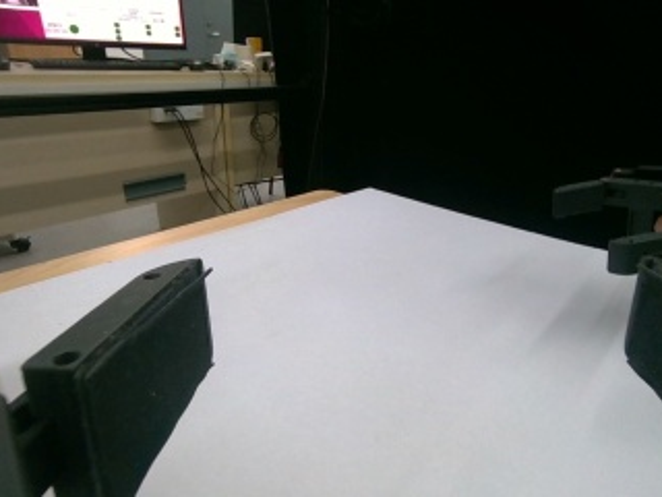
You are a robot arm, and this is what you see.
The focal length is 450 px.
Which is the closer of the two, the spot at pixel (603, 307) or the spot at pixel (356, 404)? Answer in JSON.
Answer:
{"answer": "spot at pixel (356, 404)"}
Which is the closer of the two, the spot at pixel (183, 390) or the spot at pixel (632, 282)? Answer in JSON.
Answer:
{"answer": "spot at pixel (183, 390)"}
Which is the closer of the two, the spot at pixel (131, 42) or the spot at pixel (634, 411)? Answer in JSON.
Answer:
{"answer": "spot at pixel (634, 411)"}
Check: the spot at pixel (369, 104) nearer than 300 cm to camera? Answer in JSON.
Answer:
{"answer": true}
Determine the distance from the spot at pixel (369, 104) to the spot at pixel (603, 307). Report lengths in cm. Answer in JSON.
Answer:
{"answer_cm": 135.0}
What distance is there between the spot at pixel (131, 42) and the spot at pixel (632, 282), in cm? Answer in JSON.
Answer:
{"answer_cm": 176.5}
